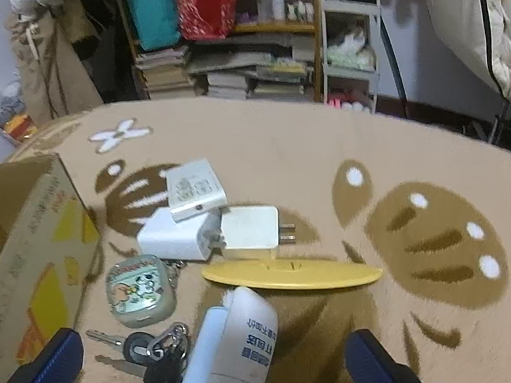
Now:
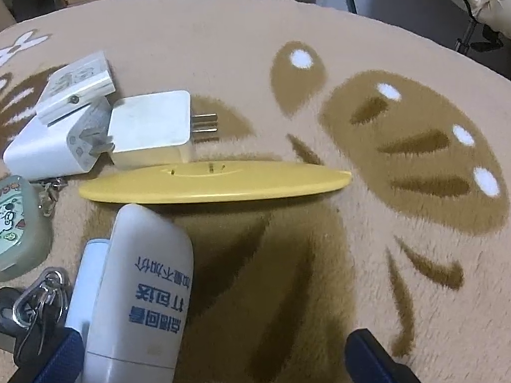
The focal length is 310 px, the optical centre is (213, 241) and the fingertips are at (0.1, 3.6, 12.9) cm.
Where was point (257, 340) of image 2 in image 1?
[314, 376]
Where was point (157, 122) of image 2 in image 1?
[255, 229]
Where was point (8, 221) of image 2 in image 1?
[149, 287]
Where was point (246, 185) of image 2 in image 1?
[314, 279]
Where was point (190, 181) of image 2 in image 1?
[279, 274]
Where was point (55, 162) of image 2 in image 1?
[183, 250]
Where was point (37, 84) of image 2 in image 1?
[150, 177]
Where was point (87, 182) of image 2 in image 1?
[205, 266]
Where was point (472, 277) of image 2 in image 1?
[467, 339]
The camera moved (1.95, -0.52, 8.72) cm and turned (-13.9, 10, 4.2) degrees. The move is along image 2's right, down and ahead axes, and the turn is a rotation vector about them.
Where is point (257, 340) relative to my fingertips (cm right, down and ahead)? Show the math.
Same point in image 1: (314, 376)
Lens distortion: too large to triangulate
Depth ≈ 13.7 cm
Right of the camera ≈ 2.0 cm
Down from the camera ≈ 4.6 cm
From the fingertips = (right, down, depth) − fingertips = (2.0, 4.6, 13.7) − (0.1, 3.6, 12.9) = (1.9, 1.0, 0.8) cm
Between the fingers? maybe
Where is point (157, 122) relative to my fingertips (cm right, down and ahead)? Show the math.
Same point in image 1: (255, 229)
Lens distortion: too large to triangulate
Depth ≈ 16.7 cm
Right of the camera ≈ -3.2 cm
Down from the camera ≈ -6.9 cm
From the fingertips = (right, down, depth) − fingertips = (-3.2, -6.9, 16.7) − (0.1, 3.6, 12.9) = (-3.3, -10.5, 3.8) cm
Between the fingers? no
